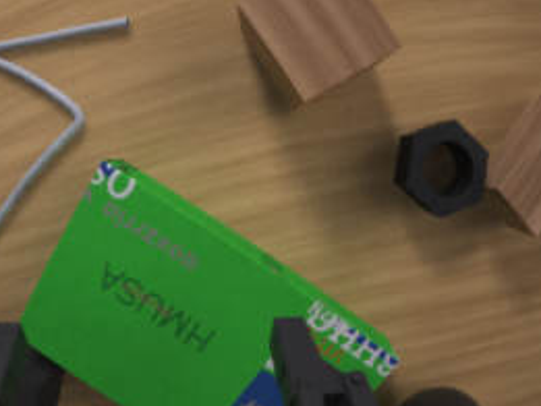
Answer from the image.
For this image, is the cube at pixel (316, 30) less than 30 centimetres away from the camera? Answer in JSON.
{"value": true}

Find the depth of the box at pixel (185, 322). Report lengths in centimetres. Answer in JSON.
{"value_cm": 19.1}

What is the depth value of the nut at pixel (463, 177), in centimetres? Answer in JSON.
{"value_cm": 20.6}

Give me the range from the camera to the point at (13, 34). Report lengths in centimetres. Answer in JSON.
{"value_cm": 20.1}

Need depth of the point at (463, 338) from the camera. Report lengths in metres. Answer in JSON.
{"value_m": 0.226}

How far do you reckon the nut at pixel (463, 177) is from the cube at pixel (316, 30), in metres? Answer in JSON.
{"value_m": 0.098}

